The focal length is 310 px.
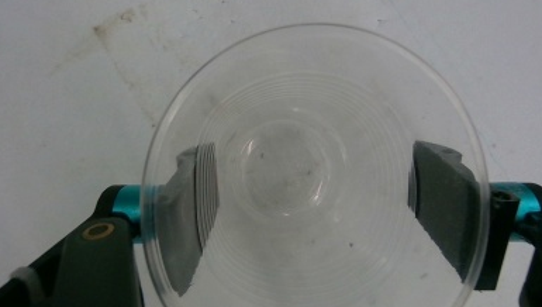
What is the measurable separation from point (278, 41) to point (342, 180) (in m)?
0.087

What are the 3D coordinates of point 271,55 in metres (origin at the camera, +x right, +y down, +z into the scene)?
(0.000, -0.055, 0.171)

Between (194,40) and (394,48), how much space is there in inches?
4.60

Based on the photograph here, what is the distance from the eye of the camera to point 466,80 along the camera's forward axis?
0.180 meters

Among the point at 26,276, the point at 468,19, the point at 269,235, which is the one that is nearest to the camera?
the point at 26,276

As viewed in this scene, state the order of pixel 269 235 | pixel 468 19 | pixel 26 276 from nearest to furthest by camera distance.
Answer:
pixel 26 276
pixel 269 235
pixel 468 19

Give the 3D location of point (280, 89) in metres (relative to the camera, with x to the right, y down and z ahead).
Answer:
(0.006, -0.036, 0.169)

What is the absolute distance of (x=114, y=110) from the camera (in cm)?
16.4

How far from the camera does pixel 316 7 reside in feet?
0.584

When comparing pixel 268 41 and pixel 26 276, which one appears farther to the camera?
pixel 268 41

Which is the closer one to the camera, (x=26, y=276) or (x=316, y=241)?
(x=26, y=276)

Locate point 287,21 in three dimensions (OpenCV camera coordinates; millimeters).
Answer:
(10, -76, 176)

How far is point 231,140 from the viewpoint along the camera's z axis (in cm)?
16.6

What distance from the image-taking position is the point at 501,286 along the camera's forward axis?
0.557 ft

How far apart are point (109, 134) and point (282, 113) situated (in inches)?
3.64

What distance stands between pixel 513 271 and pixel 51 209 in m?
0.253

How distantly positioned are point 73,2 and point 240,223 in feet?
0.494

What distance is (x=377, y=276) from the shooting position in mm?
166

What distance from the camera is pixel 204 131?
0.164 meters

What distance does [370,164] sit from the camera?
6.74 inches

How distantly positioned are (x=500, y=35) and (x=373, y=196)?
0.433 feet

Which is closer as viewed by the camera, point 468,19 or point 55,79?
point 55,79

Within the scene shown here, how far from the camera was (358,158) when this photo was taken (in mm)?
171
